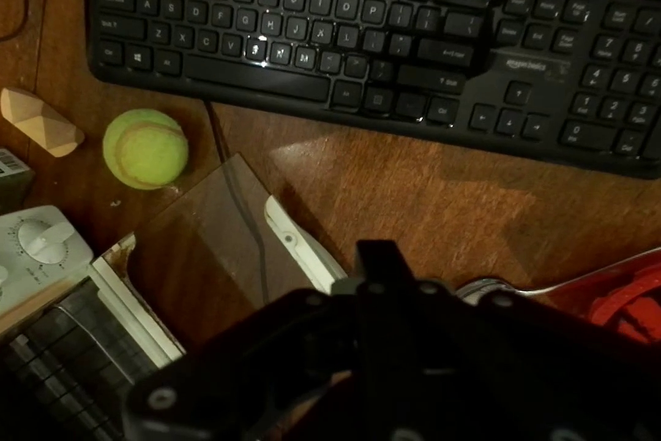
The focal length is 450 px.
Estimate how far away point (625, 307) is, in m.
0.354
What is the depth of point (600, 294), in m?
0.358
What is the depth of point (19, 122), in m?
0.376
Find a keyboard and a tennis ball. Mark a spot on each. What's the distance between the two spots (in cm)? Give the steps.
Keyboard: pixel (529, 78), depth ≈ 31.4 cm
Tennis ball: pixel (145, 143), depth ≈ 33.0 cm
Gap across the image ≈ 27.7 cm
Depth gap = 33.0 − 31.4 = 1.6 cm
Distance = √(gap across the image² + depth gap²) = √(27.7² + 1.6²) = 27.7 cm
